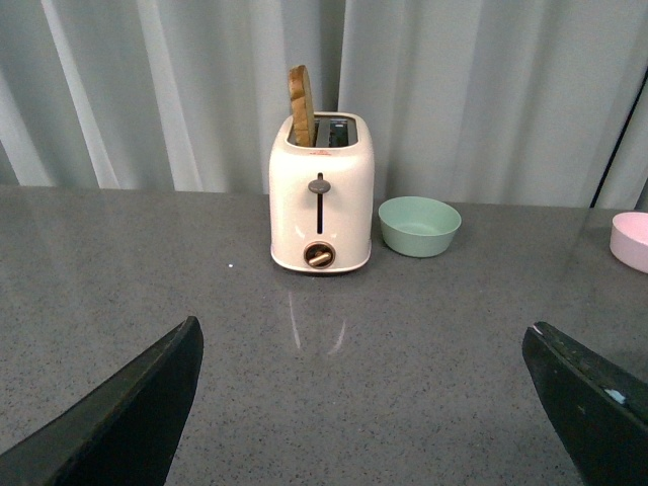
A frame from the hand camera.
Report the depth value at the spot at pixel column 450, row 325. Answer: 0.460m
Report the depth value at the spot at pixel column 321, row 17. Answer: 0.589m
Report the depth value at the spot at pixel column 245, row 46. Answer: 0.633m
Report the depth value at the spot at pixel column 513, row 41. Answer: 0.599m
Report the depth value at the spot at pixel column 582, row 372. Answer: 0.079m
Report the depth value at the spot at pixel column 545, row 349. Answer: 0.091m
